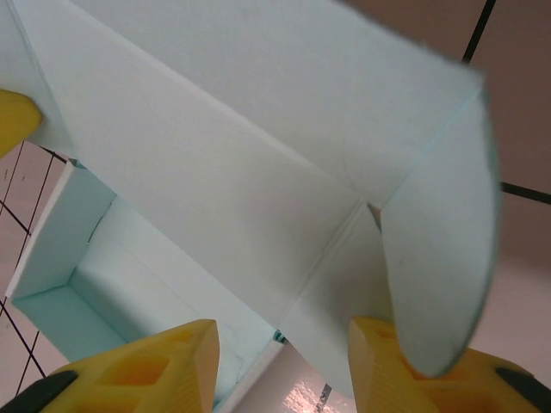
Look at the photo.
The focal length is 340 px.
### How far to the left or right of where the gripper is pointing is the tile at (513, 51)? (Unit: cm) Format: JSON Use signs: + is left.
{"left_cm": -10.6}

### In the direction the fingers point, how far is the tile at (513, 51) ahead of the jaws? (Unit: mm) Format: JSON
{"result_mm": 102}

